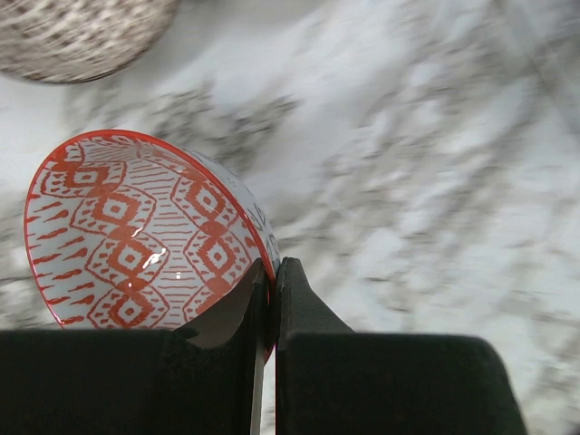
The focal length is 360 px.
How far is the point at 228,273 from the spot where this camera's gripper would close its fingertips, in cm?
3.9

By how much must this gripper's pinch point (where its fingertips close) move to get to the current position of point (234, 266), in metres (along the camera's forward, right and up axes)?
(0.027, -0.022, -0.004)

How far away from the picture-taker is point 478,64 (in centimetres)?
23.7

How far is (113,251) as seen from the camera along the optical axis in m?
0.18

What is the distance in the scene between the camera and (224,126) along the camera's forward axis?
223 mm

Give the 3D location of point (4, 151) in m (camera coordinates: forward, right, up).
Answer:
(0.209, -0.172, 0.042)

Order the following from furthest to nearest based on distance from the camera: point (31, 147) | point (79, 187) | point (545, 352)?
point (545, 352)
point (31, 147)
point (79, 187)

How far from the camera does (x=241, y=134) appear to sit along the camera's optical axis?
0.741 feet

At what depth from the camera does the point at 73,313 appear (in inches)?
6.48

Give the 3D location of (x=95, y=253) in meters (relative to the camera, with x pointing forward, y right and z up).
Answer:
(0.173, -0.097, -0.015)

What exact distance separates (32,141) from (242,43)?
139 millimetres

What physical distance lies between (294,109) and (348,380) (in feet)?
0.70

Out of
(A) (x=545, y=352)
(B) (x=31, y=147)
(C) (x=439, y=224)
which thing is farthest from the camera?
(A) (x=545, y=352)

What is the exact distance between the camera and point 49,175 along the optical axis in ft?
0.51

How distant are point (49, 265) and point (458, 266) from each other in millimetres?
259

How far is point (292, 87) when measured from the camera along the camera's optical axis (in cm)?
22.4

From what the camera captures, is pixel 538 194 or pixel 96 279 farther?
pixel 538 194

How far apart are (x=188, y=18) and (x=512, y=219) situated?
0.859 feet

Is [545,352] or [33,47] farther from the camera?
[545,352]

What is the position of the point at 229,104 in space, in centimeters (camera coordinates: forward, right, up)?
(22.1, -4.0, 7.3)

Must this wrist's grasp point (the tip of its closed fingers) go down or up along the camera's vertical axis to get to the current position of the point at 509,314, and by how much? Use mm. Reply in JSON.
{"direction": "down", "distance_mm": 56}

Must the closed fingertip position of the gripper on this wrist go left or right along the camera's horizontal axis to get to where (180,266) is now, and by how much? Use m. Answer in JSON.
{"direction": "left", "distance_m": 0.050}

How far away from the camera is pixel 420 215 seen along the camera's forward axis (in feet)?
0.83

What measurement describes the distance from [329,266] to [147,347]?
8.82 inches

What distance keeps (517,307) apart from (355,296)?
0.14m

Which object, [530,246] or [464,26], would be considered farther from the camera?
[530,246]

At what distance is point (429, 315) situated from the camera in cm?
27.2
